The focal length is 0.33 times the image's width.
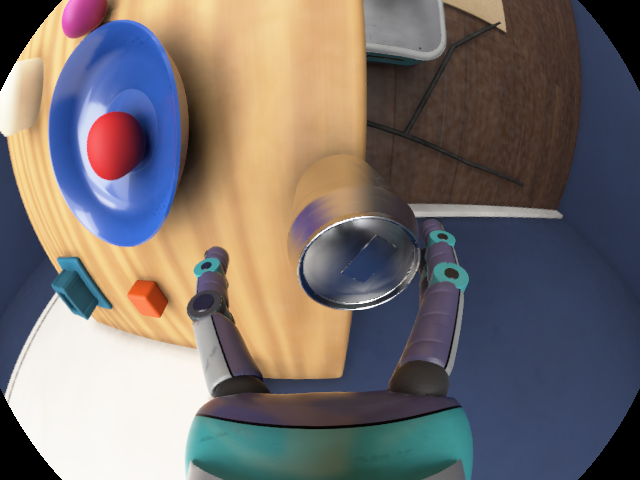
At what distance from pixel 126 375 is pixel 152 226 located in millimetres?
423

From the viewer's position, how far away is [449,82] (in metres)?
0.671

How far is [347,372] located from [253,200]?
448mm

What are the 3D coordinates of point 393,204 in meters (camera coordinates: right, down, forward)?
(0.030, -0.015, 0.083)

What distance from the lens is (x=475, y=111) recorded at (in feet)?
2.419

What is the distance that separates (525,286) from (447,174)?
68.1 cm

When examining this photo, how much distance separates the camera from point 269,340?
0.296 meters

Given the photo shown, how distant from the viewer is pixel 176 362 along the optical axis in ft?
0.982

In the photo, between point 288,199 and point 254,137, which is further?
point 288,199

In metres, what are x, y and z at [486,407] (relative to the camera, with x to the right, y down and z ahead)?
(0.398, 0.401, 0.280)

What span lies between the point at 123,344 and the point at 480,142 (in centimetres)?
162.3

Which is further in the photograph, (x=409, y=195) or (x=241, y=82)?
(x=409, y=195)

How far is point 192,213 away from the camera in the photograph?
169mm

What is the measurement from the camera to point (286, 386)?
0.402m

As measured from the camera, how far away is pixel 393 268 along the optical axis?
9.4cm

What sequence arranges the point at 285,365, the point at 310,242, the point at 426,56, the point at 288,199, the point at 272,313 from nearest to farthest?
the point at 310,242
the point at 288,199
the point at 272,313
the point at 285,365
the point at 426,56

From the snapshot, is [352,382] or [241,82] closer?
[241,82]

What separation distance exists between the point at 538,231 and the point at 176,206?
1720 millimetres

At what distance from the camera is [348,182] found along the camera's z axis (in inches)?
3.49

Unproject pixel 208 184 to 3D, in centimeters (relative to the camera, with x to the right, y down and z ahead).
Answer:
(-9.2, -4.6, 15.5)

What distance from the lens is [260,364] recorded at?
0.357m

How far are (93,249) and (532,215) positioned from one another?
6.771 ft

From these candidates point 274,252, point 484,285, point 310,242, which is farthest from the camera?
point 484,285
